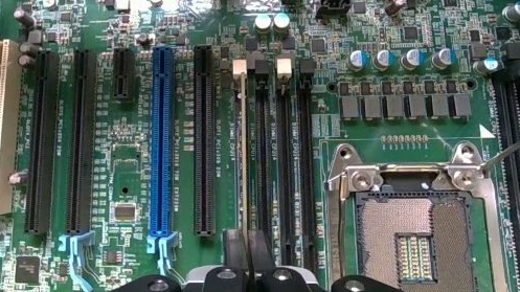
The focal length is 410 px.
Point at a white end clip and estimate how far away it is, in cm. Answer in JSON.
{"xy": [240, 67], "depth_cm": 18.9}
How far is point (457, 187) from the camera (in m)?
0.186
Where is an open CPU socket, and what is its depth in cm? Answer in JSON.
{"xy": [414, 237], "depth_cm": 18.6}
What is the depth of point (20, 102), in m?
0.213
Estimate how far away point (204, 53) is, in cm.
20.5
